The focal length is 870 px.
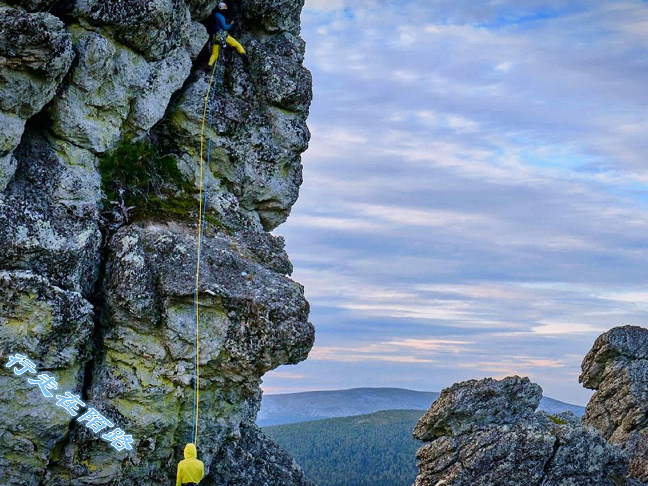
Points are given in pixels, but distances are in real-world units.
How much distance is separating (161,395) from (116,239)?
16.7 ft

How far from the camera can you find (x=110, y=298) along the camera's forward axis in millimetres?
26975

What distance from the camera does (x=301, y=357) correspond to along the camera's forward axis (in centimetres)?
2853

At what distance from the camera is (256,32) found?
108 feet

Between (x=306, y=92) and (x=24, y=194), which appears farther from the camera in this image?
(x=306, y=92)

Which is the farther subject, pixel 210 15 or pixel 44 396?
pixel 210 15

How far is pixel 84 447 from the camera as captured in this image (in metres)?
27.2

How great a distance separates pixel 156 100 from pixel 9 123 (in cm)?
535

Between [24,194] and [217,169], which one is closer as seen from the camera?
[24,194]

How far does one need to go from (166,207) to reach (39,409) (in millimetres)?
7818

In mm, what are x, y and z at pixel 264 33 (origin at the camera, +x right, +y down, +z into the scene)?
(-2256, -7913, 33069)

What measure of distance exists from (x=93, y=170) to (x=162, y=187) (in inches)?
106

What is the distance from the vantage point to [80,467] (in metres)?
27.1

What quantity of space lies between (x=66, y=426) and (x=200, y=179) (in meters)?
9.72

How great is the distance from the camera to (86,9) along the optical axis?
2717 cm

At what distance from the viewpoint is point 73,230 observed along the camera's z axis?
2661cm

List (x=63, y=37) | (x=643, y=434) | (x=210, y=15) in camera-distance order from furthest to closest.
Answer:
1. (x=643, y=434)
2. (x=210, y=15)
3. (x=63, y=37)

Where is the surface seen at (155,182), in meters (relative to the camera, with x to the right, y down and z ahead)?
(-5.78, -2.07, 30.05)

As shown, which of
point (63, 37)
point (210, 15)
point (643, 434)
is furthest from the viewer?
point (643, 434)

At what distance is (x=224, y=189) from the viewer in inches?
1262

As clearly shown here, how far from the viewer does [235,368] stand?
91.9ft

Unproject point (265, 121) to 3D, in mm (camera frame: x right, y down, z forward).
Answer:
(-2189, -4540, 32661)

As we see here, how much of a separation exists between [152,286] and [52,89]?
666 cm
